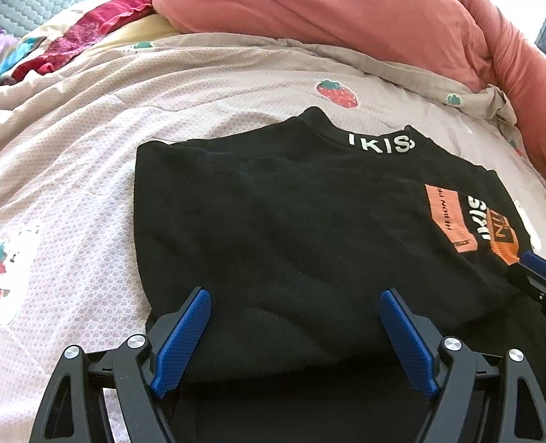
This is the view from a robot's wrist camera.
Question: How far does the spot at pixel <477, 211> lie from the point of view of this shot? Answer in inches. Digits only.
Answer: 7.1

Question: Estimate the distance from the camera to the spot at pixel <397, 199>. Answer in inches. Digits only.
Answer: 7.0

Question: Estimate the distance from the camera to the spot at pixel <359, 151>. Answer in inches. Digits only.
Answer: 8.5

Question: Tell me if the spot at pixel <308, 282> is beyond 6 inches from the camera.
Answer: No

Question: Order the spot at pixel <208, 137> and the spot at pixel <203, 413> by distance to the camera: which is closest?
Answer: spot at pixel <203, 413>

